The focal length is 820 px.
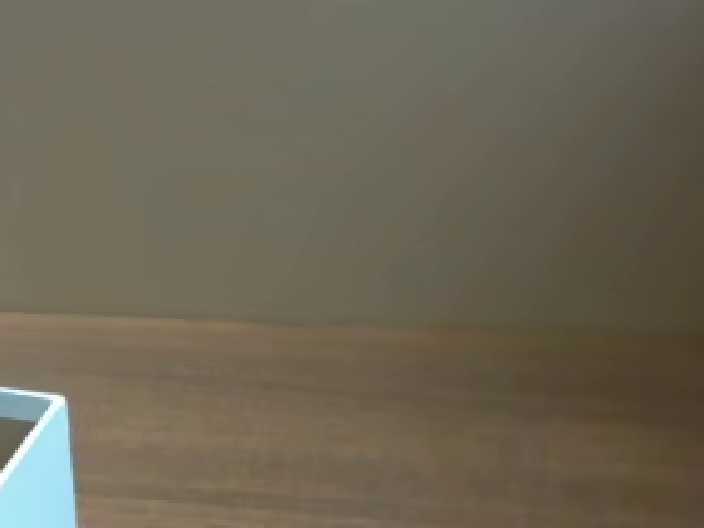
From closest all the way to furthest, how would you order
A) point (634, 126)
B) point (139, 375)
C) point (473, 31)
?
point (139, 375), point (473, 31), point (634, 126)

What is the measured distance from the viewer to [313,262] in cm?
61.6

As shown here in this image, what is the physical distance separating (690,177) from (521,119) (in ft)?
0.411

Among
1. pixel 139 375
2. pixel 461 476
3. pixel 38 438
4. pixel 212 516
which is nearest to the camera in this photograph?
pixel 38 438

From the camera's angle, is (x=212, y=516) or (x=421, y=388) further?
(x=421, y=388)

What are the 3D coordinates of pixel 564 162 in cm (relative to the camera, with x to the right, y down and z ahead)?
(14.0, -6.8, 60.8)

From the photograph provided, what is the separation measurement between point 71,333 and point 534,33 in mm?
375

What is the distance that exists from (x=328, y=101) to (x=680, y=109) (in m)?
0.231

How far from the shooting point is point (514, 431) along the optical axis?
51.0cm

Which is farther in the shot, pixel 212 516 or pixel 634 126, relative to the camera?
pixel 634 126

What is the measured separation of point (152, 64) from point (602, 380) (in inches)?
14.45

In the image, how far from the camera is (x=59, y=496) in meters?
0.302

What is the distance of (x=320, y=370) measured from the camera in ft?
1.840

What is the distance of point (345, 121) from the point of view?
1.897 feet

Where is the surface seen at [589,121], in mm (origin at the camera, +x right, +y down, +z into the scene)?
(153, -93, 599)

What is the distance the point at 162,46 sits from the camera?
543 mm

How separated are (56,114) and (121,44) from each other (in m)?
0.067

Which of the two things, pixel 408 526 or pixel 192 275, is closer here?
pixel 408 526

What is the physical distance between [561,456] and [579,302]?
189 millimetres

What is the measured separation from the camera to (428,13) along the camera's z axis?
55.8 cm

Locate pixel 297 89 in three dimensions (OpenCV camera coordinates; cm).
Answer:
(-3.9, -11.7, 56.5)

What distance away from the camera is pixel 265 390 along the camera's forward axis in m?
0.527

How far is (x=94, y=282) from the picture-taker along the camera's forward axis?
1.972ft
